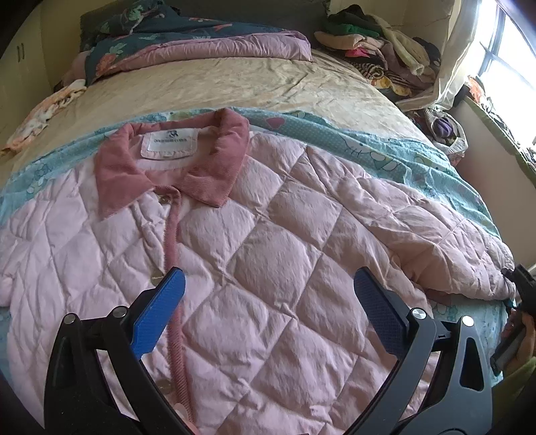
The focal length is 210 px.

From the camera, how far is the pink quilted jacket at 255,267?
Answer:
Around 18.0 cm.
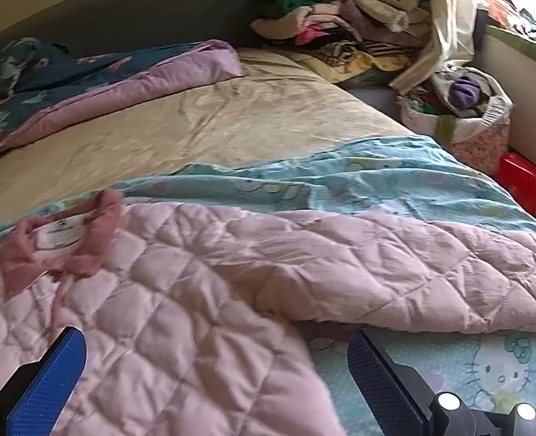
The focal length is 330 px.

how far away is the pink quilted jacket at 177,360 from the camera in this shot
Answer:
25.8 cm.
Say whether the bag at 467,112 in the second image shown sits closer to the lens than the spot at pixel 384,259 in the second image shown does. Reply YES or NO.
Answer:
NO
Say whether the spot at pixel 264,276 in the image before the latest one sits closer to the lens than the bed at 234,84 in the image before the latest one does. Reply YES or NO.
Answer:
YES
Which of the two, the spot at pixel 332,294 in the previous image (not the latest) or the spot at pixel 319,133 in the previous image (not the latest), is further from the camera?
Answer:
Looks like the spot at pixel 319,133 in the previous image (not the latest).
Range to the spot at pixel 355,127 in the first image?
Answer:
Somewhere near 42.9 cm.
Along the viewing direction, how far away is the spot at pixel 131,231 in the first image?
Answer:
18.4 cm from the camera.
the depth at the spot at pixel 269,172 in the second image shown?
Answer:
It's about 52.5 cm away.
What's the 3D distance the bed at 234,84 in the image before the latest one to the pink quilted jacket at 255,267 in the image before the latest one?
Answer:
~54.4 cm
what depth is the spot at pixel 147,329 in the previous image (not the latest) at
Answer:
6.1 cm or so.
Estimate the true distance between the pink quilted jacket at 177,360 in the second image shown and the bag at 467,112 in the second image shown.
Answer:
My estimate is 142.7 cm.
